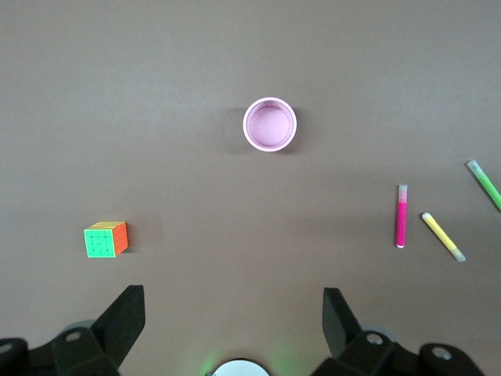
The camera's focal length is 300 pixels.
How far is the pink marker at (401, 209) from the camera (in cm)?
62.9
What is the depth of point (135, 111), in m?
0.615
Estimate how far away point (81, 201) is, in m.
0.659
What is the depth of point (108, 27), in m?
0.586
